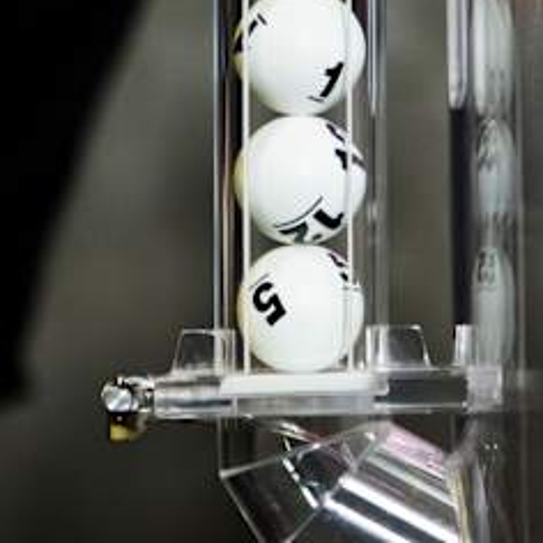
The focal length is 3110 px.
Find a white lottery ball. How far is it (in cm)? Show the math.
Location: (300, 49)
Edges: (235, 44), (364, 56)
Size in the image = sqrt((364 - 235)^2 + (56 - 44)^2) = 130 px
Actual size ≈ 4.0 cm
Distance from the camera = focal length * actual size / size in the image = 3110 * 4.0 / 130 = 95.7 cm
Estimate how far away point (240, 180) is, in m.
0.963
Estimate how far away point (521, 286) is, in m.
0.903
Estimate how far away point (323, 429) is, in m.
0.955
